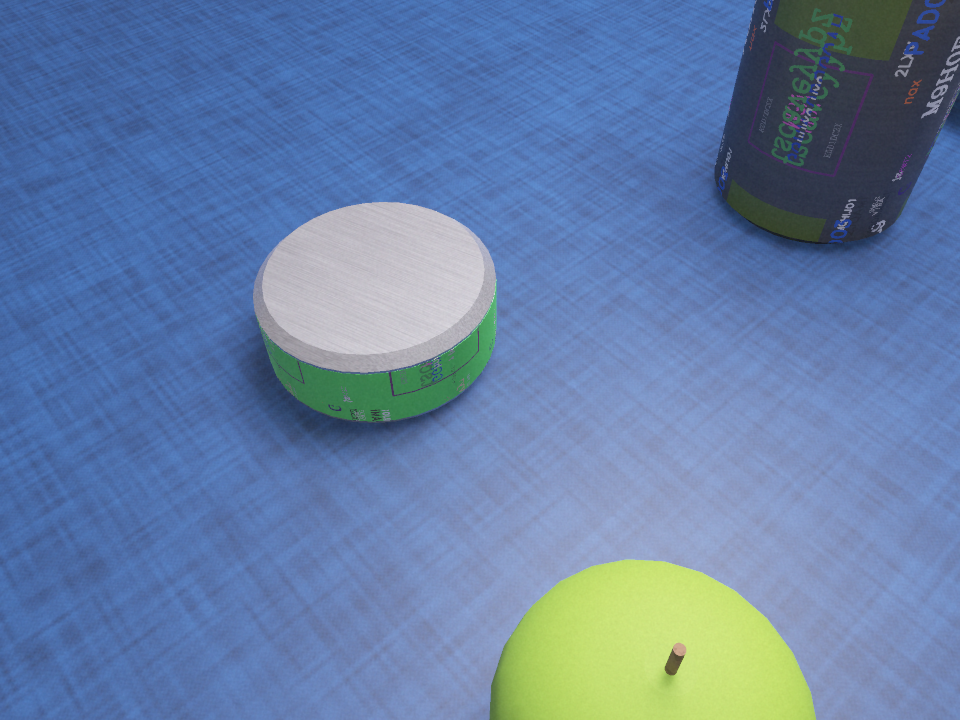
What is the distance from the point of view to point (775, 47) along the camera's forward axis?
0.958 feet

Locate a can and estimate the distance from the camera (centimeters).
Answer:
[377, 311], 26.9 centimeters

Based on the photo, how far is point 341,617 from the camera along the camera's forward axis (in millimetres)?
236

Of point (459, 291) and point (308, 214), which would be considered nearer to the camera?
point (459, 291)

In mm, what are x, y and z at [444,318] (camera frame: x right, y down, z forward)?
(-12, -14, 266)

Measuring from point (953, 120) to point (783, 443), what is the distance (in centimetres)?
23.1

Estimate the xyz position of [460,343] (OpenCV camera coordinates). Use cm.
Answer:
(-0.6, -0.5, 26.5)

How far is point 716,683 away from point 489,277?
0.160m

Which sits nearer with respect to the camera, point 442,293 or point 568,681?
point 568,681

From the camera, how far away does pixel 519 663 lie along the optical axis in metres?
0.173

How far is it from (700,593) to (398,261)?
15.9cm

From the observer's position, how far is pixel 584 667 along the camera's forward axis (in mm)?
162

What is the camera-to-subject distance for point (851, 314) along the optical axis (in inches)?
12.30

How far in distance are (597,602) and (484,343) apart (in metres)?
0.126

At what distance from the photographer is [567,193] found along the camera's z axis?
364 mm

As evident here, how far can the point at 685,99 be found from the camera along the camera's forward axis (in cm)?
41.3

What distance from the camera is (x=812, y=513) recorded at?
10.08 inches

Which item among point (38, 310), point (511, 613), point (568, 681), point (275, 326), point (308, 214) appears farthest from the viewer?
point (308, 214)
